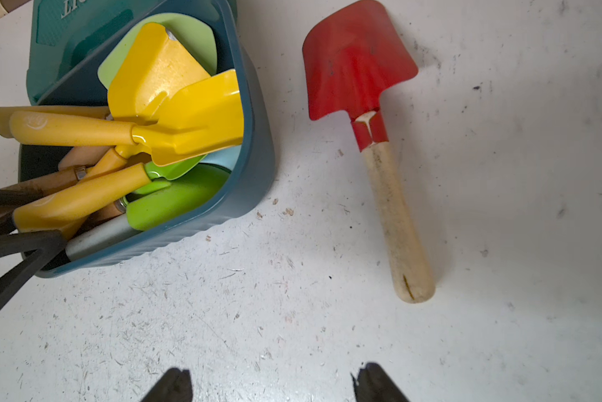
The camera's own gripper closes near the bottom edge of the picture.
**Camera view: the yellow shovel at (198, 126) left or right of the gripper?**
left

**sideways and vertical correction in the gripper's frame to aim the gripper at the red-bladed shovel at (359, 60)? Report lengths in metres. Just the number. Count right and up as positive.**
(+0.06, +0.10)

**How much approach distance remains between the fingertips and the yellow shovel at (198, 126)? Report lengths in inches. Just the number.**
7

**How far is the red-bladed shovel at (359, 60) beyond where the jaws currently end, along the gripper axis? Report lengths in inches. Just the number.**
6

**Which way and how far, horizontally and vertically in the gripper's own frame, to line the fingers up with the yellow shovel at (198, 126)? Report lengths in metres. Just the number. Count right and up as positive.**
(-0.06, +0.05)

